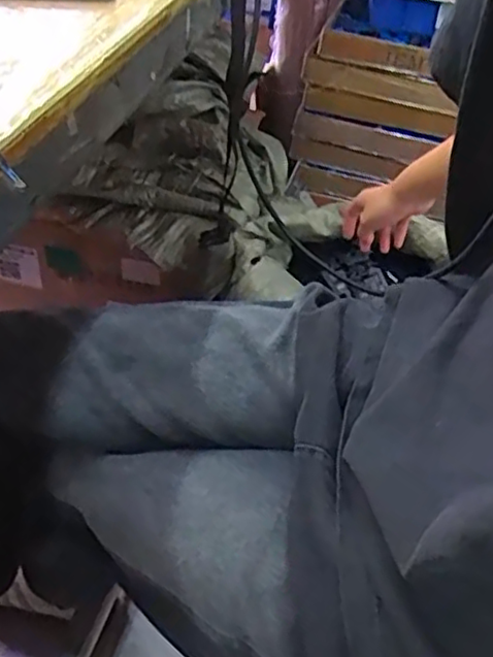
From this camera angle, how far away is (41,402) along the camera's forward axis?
1.994 feet

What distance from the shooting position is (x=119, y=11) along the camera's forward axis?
1.618 ft

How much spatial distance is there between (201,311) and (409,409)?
0.673 feet

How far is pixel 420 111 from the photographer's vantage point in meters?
1.178

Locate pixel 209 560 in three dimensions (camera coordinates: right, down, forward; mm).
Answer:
(-24, 155, 469)

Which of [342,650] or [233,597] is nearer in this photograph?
[342,650]

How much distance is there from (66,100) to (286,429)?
276mm

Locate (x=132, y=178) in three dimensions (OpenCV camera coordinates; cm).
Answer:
(-16.4, -21.6, 97.5)

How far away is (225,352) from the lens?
532 millimetres

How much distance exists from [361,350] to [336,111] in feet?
2.684

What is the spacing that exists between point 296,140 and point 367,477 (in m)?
0.956

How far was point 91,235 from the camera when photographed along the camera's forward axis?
991 millimetres

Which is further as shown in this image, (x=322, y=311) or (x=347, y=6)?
(x=347, y=6)

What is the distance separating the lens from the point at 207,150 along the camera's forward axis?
99.0cm

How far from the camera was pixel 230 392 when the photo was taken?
522 millimetres

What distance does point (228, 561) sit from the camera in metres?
0.460

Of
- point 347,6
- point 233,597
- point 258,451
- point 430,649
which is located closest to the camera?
point 430,649

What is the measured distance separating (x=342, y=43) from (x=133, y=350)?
0.826 m

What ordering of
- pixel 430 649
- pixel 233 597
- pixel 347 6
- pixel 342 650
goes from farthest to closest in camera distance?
pixel 347 6
pixel 233 597
pixel 342 650
pixel 430 649

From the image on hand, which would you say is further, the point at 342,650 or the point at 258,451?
the point at 258,451

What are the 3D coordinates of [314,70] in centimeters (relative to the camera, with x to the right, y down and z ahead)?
(11.9, -45.4, 116.9)

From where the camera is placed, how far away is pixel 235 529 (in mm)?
464

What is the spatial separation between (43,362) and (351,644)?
1.107 feet
